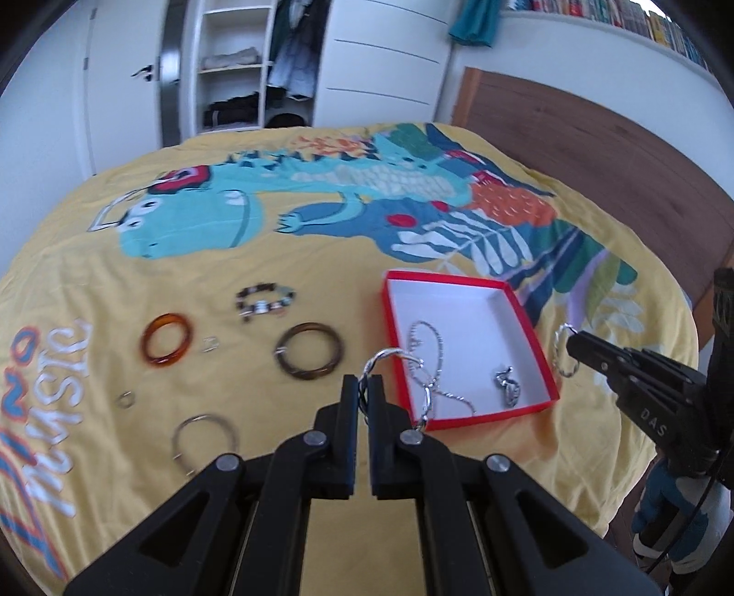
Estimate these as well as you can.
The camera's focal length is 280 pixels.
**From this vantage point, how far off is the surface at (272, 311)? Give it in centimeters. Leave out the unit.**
35

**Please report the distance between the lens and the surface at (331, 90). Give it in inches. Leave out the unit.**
46

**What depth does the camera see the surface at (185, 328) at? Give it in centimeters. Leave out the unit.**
31

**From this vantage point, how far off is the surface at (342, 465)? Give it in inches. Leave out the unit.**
3

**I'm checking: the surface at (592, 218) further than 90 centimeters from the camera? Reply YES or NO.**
NO

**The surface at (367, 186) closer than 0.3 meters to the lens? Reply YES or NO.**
NO

